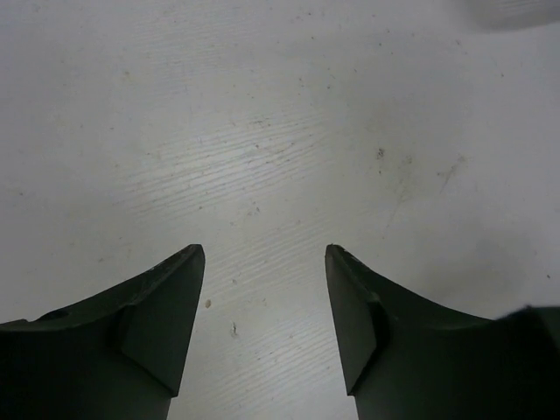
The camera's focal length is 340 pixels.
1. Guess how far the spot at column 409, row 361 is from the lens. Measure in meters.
0.061 meters
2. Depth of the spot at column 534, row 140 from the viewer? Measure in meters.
0.386 meters
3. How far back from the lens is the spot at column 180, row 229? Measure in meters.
0.246 meters
